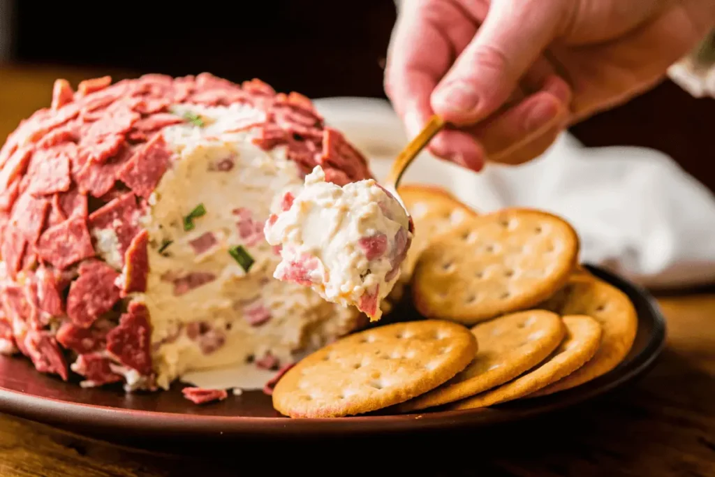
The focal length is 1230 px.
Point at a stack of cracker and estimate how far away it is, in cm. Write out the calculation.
Position in the image: (473, 320)
Endpoints: (273, 394), (599, 279)
Size in pixels = √((599 − 273)² + (394 − 279)²) = 346 px
True size ≈ 8.1 cm
Depth = focal length × true size / size in pixels = 1230 × 8.1 / 346 = 28.8 cm
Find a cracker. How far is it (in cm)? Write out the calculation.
Position in the image: (375, 369)
Endpoints: (273, 401), (475, 338)
Size in pixels = √((475 − 273)² + (401 − 338)²) = 212 px
True size ≈ 4.6 cm
Depth = focal length × true size / size in pixels = 1230 × 4.6 / 212 = 26.7 cm
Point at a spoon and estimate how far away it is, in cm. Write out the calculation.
Position in the image: (412, 155)
Endpoints: (389, 191), (437, 115)
Size in pixels = √((437 − 389)² + (191 − 115)²) = 90 px
True size ≈ 2.2 cm
Depth = focal length × true size / size in pixels = 1230 × 2.2 / 90 = 30.1 cm
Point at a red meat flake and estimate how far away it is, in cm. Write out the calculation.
Position in the image: (132, 339)
Endpoints: (132, 302), (132, 368)
Size in pixels = 368 − 302 = 66 px
True size ≈ 1.5 cm
Depth = focal length × true size / size in pixels = 1230 × 1.5 / 66 = 28.0 cm
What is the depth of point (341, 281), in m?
0.252
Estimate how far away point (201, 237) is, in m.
0.290
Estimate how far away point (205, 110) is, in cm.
30.5
